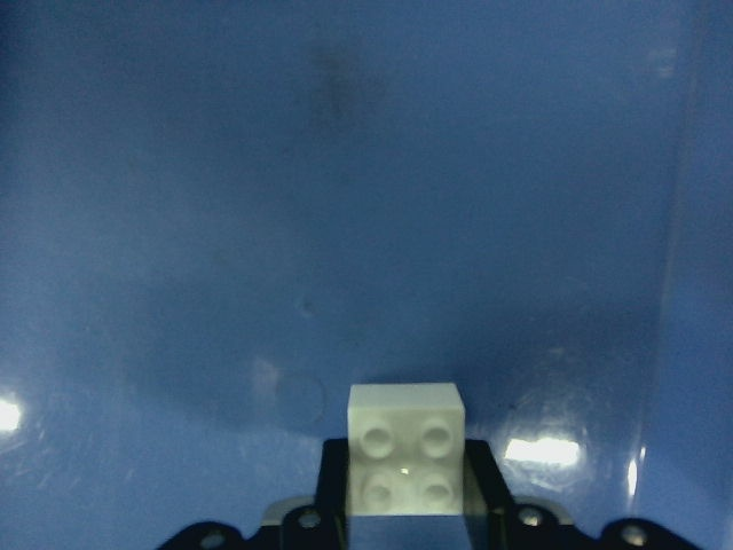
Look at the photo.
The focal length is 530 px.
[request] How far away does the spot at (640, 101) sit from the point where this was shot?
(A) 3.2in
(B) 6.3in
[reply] (B) 6.3in
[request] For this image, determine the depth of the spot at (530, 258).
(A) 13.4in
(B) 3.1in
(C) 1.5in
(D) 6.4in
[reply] (D) 6.4in
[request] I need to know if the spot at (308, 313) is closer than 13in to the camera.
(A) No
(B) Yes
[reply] (B) Yes
